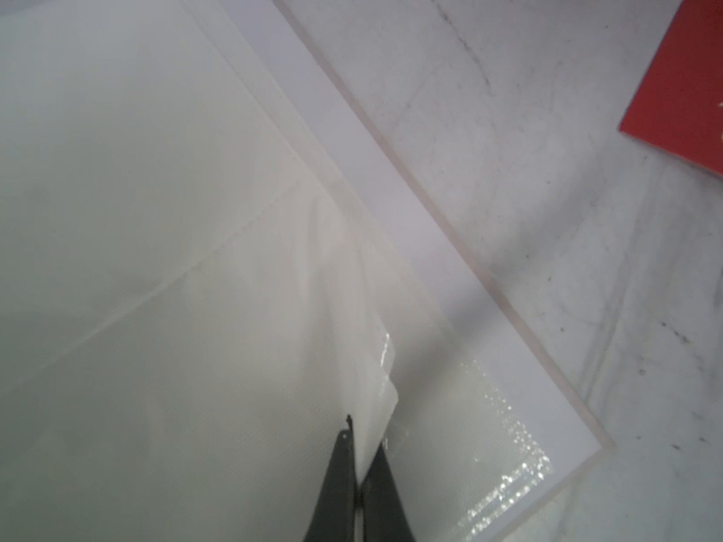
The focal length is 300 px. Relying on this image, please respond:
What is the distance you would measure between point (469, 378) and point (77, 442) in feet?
0.402

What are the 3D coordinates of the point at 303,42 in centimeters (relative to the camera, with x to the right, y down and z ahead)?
(-2.2, -8.1, 11.4)

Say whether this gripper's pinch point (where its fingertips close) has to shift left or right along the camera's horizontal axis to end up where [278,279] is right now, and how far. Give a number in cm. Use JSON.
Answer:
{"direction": "left", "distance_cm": 2.4}

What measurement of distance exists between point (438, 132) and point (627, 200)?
0.069m

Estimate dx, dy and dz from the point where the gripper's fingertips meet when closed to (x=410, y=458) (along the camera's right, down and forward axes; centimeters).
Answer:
(1.9, 0.4, 0.1)

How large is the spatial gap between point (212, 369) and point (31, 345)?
0.058 meters

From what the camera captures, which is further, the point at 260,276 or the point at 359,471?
the point at 260,276

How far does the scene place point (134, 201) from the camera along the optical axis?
0.100m

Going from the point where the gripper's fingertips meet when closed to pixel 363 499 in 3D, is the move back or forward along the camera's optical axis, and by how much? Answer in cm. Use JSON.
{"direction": "back", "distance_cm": 2.6}

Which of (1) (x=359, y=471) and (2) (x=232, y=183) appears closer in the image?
(1) (x=359, y=471)

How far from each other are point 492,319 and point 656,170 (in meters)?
0.078

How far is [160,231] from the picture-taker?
99 millimetres

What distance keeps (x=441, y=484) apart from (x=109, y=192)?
14.2 centimetres

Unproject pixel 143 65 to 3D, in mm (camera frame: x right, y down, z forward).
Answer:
(-81, -71, 110)

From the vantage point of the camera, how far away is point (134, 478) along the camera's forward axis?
0.294 ft

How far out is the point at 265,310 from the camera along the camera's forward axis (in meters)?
0.098

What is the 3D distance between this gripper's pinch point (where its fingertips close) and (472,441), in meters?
0.038

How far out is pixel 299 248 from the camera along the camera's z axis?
0.101 m

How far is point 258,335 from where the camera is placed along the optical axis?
0.317 ft

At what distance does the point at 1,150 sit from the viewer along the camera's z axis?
0.339 feet

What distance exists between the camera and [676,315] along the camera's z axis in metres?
0.105

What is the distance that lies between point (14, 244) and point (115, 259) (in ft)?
0.122

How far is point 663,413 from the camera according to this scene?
0.101 meters

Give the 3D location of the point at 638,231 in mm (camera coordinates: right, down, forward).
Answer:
(95, -13, 108)
